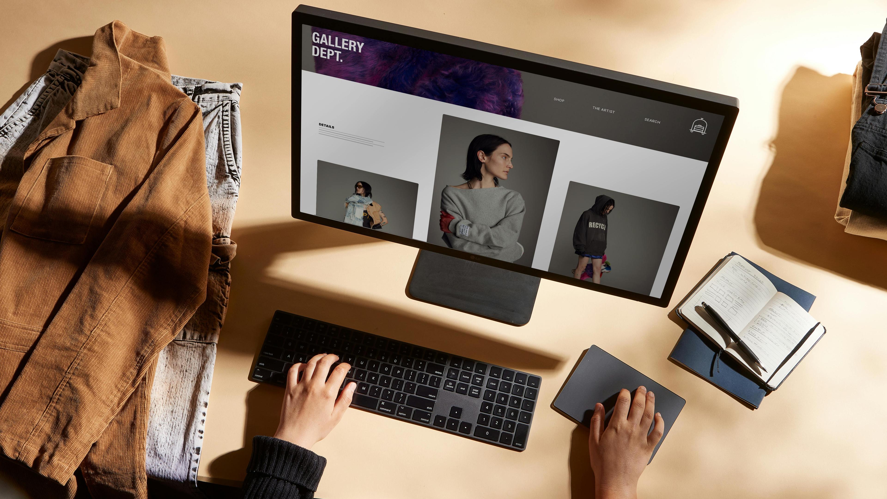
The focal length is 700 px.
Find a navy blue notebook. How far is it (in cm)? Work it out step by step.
Pixel: (729, 368)
Opposite edges: (703, 377), (797, 287)
Apparent size = sqrt((797 - 703)^2 + (377 - 287)^2) = 130 px
Actual size ≈ 20.1 cm
Distance = focal length * actual size / apparent size = 700 * 20.1 / 130 = 108.2 cm
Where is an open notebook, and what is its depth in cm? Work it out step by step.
Pixel: (753, 319)
Opposite edges: (703, 281), (803, 358)
Apparent size = sqrt((803 - 703)^2 + (358 - 281)^2) = 126 px
Actual size ≈ 19.6 cm
Distance = focal length * actual size / apparent size = 700 * 19.6 / 126 = 108.9 cm
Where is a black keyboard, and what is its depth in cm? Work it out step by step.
Pixel: (410, 379)
Opposite edges: (266, 336), (532, 416)
Apparent size = sqrt((532 - 266)^2 + (416 - 336)^2) = 278 px
Actual size ≈ 41.6 cm
Distance = focal length * actual size / apparent size = 700 * 41.6 / 278 = 104.7 cm
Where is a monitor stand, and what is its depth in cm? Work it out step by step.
Pixel: (474, 288)
Opposite edges: (412, 272), (535, 303)
Apparent size = sqrt((535 - 412)^2 + (303 - 272)^2) = 127 px
Actual size ≈ 20.2 cm
Distance = focal length * actual size / apparent size = 700 * 20.2 / 127 = 111.3 cm
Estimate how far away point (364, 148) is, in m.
0.952
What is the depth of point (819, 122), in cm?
126.9
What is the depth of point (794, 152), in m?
1.238
